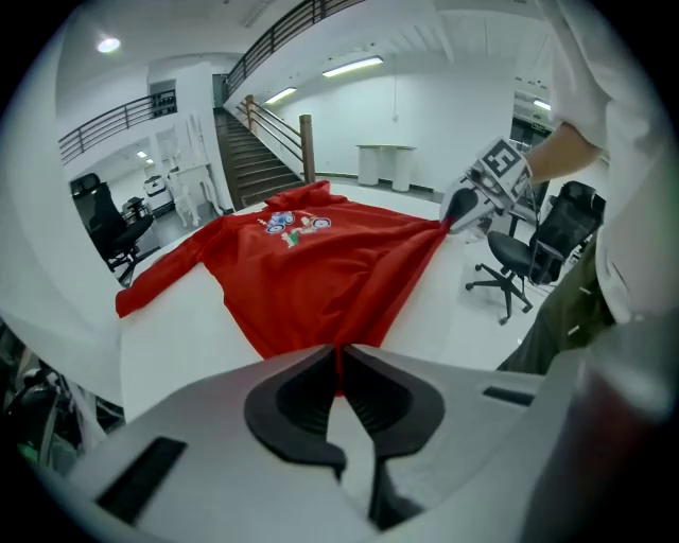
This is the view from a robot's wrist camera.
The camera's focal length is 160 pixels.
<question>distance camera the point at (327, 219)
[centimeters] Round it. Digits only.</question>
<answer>33</answer>
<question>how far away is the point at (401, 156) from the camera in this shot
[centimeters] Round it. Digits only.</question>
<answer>218</answer>
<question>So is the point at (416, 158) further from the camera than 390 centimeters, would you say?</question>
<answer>no</answer>
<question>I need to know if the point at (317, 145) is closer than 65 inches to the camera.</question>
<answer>no</answer>
